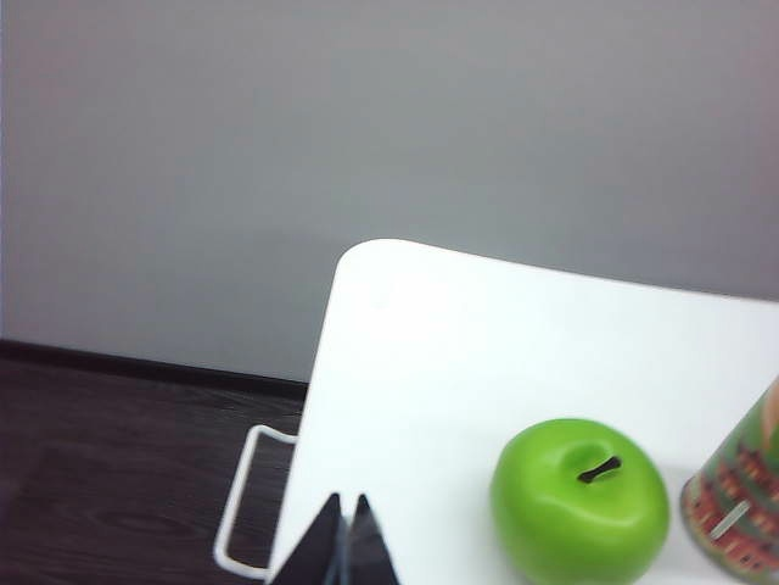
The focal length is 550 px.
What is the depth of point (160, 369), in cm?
116.2
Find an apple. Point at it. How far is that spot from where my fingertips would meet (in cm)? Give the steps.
Where the fingertips would meet: at (345, 515), depth ≈ 9.5 cm
Apple: at (577, 494), depth ≈ 23.5 cm
Ahead = object depth − fingertip depth = 23.5 − 9.5 = 14.0 cm
Right of the fingertips ≈ 8.5 cm
Down from the fingertips ≈ 4.7 cm
Straight-line distance = √(ahead² + right² + down²) = √(14.0² + 8.5² + 4.7²) = 17.0 cm
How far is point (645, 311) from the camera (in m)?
0.442
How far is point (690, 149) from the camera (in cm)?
74.7
